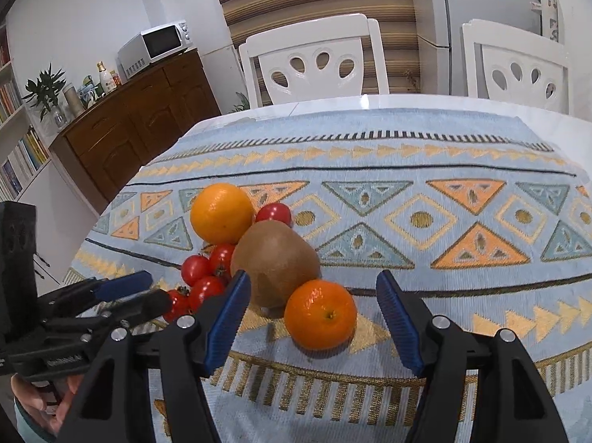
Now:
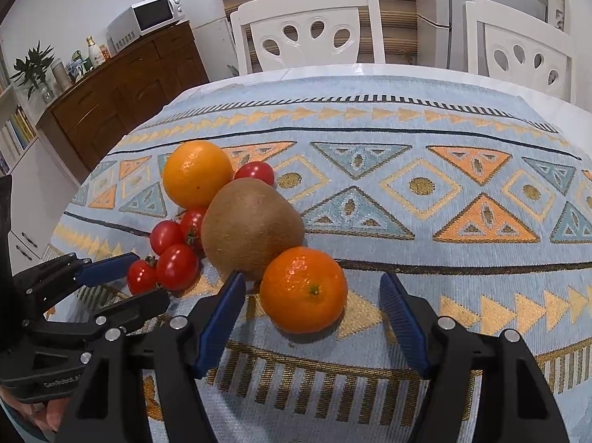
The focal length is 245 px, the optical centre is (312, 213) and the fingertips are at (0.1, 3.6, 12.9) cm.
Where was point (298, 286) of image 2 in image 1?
[316, 312]
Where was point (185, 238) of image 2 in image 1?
[215, 271]
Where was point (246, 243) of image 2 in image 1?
[272, 278]
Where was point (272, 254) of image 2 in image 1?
[294, 286]
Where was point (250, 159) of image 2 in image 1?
[268, 198]
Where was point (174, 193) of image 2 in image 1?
[202, 230]
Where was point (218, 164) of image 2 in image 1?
[241, 206]
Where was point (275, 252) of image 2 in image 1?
[297, 284]
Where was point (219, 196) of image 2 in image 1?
[247, 237]
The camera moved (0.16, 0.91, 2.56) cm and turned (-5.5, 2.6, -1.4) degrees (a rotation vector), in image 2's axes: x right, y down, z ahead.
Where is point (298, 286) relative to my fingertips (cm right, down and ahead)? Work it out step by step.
Same point in image 1: (316, 312)
Lens distortion: small
With the camera's turn undone = (316, 312) rotated by (5.5, -2.6, 1.4) degrees = (303, 286)
Shift in x = 303 − 298 = 5 px, too small to triangulate
Estimated depth ≈ 10.1 cm
Right of the camera = (x − centre x) × depth ÷ focal length = (298 − 312) × 10.1 ÷ 245 = -0.6 cm
Down from the camera = (y − centre y) × depth ÷ focal length = (286 − 213) × 10.1 ÷ 245 = 3.0 cm
Offset = (right, down, depth) − fingertips = (-0.6, 3.0, 10.1) − (0.1, 3.6, 12.9) = (-0.7, -0.6, -2.8) cm
Between the fingers? maybe
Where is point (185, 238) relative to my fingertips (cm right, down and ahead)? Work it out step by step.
Same point in image 1: (215, 271)
Lens distortion: too large to triangulate
Estimated depth ≈ 14.8 cm
Right of the camera ≈ -8.5 cm
Down from the camera ≈ 1.6 cm
Offset = (right, down, depth) − fingertips = (-8.5, 1.6, 14.8) − (0.1, 3.6, 12.9) = (-8.6, -2.0, 1.9) cm
Between the fingers? no
